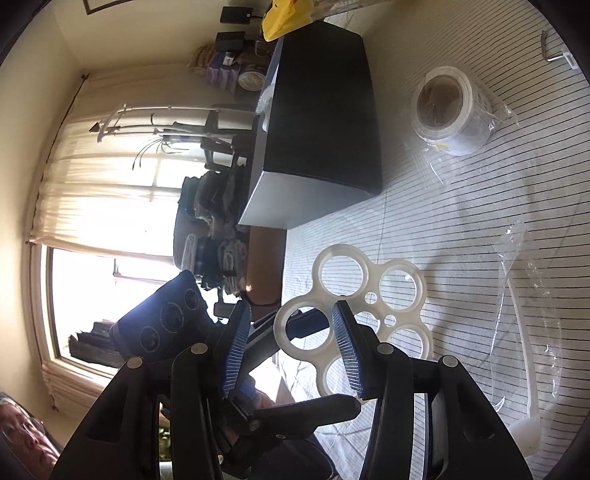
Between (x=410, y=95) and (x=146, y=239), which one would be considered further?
(x=146, y=239)

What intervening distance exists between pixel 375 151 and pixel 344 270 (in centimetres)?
14.0

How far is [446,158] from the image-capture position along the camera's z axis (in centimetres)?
12.6

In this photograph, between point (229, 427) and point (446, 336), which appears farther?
point (446, 336)

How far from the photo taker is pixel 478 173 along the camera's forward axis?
99mm

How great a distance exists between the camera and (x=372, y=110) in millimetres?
211

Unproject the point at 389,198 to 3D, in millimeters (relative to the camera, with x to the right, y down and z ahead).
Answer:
(91, -42, 191)

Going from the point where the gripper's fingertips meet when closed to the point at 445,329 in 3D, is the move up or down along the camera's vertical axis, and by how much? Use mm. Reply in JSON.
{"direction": "down", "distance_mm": 19}

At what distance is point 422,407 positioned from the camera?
111 millimetres

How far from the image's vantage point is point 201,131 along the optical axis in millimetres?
1146

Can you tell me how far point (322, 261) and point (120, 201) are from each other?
1926 mm

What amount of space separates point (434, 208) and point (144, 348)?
0.230m

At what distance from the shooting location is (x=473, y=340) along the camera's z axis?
3.63 inches

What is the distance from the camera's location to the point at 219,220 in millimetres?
1195

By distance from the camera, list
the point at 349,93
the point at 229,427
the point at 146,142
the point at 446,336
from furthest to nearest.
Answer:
the point at 146,142, the point at 349,93, the point at 446,336, the point at 229,427

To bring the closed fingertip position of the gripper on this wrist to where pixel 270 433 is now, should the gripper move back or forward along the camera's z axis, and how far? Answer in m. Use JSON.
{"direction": "back", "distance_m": 0.047}

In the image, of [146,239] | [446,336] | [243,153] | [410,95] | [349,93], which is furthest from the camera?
[146,239]

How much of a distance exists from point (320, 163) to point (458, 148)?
11.5 centimetres

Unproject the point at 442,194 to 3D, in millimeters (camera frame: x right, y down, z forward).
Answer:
(107, -35, 131)

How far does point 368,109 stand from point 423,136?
12.2cm

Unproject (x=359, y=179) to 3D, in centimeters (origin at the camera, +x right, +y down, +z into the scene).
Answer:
(6.5, -6.0, 19.7)

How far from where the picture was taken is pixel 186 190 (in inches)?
47.06

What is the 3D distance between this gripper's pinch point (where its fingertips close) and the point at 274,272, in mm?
847

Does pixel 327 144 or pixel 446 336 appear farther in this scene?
pixel 327 144

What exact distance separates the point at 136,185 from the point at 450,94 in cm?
188.6

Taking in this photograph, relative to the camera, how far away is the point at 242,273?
1.036m

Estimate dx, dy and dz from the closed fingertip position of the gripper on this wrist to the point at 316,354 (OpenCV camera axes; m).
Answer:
(0.013, 0.022, -0.018)
